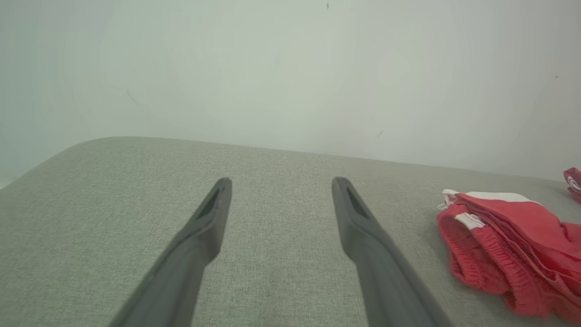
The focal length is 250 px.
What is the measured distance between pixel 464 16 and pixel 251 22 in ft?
1.435

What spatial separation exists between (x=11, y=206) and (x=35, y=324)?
174mm

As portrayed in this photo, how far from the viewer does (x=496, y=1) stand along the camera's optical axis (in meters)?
0.517

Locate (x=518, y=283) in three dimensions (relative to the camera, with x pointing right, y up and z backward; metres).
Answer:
(0.186, -0.098, -0.196)

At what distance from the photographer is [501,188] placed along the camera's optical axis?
0.429 metres

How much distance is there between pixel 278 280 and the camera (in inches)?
8.07

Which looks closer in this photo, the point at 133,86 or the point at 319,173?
the point at 319,173

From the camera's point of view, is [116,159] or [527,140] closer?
[116,159]

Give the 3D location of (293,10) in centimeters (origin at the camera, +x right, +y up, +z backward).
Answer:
(0.5, 30.2, -50.5)

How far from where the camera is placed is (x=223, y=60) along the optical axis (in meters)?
0.532

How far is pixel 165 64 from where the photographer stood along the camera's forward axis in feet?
1.721

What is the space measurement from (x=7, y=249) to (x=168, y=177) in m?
0.165

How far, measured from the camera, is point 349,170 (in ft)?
1.300

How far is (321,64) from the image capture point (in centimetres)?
55.0

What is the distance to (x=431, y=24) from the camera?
0.530 meters

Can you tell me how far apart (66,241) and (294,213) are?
0.732 feet

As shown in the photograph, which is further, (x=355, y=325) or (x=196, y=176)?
(x=196, y=176)

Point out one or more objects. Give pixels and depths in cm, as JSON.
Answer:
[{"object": "garment", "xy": [511, 250], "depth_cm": 21.4}]
